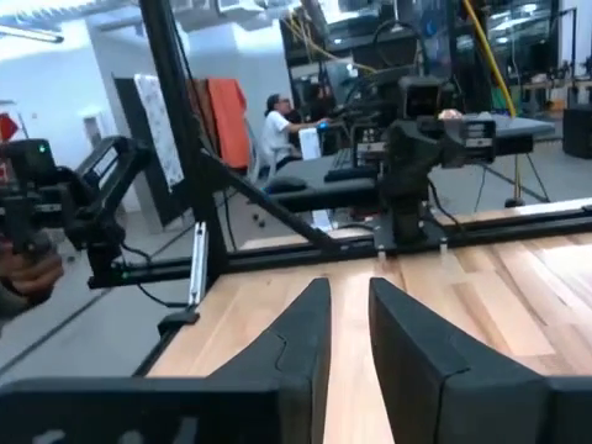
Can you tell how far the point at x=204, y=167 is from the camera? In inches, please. Around 28.3 in.
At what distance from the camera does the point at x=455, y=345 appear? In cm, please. Around 6.6 cm.
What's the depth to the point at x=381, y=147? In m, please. Around 0.517 m.
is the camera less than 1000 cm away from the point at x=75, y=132 Yes.
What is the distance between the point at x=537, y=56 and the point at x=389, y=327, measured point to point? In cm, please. Around 596.2 cm.
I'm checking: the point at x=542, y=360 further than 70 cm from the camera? No.
